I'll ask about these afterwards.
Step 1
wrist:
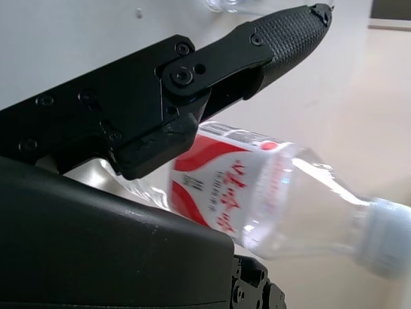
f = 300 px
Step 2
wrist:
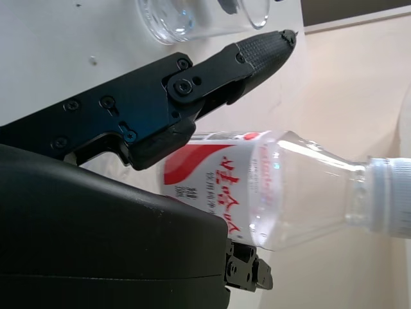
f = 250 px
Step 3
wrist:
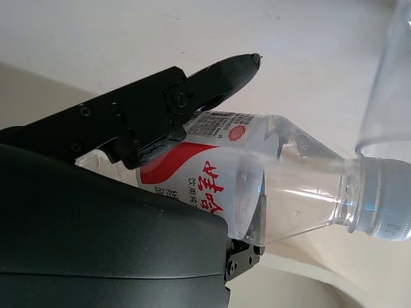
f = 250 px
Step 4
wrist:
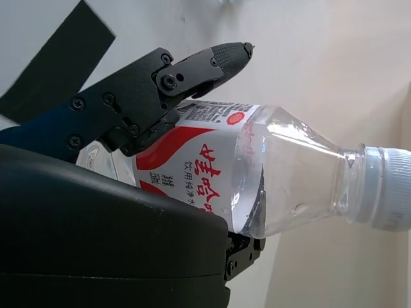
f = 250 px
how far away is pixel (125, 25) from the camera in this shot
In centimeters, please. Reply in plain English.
Pixel (125, 25) sits about 18.1 centimeters away.

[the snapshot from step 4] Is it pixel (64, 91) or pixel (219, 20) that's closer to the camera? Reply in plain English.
Pixel (64, 91), by the look of it.

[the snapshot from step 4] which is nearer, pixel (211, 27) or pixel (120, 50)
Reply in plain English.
It's pixel (120, 50).

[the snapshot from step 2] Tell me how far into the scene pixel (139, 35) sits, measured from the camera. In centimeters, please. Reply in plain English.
I'd say 19.7 centimeters.

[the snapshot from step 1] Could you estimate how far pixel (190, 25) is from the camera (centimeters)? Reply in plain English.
It's roughly 22.3 centimeters from the lens.

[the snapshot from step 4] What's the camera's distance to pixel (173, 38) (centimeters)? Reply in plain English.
The depth is 22.3 centimeters.

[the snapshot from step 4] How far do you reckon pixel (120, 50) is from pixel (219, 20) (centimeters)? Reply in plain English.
Straight line: 15.0 centimeters.

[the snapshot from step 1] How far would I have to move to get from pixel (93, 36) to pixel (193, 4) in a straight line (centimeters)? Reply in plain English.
The distance is about 9.0 centimeters.

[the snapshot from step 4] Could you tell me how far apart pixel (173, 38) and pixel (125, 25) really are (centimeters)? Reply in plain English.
The distance is about 5.2 centimeters.

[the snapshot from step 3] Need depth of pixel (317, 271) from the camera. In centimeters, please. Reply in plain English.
46.2 centimeters from the camera.

